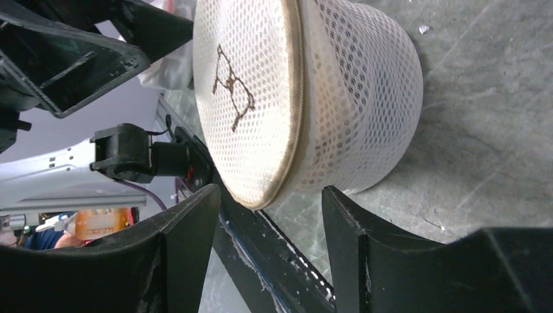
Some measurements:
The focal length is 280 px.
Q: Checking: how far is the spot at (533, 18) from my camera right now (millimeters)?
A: 153 millimeters
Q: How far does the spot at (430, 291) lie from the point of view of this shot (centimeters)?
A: 4.8 centimeters
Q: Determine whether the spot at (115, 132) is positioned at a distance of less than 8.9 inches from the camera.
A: no
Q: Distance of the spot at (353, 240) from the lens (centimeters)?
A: 8.3 centimeters
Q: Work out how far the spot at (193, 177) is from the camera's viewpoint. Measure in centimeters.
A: 50.7 centimeters
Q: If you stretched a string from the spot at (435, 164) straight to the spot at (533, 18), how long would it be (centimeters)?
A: 9.5 centimeters
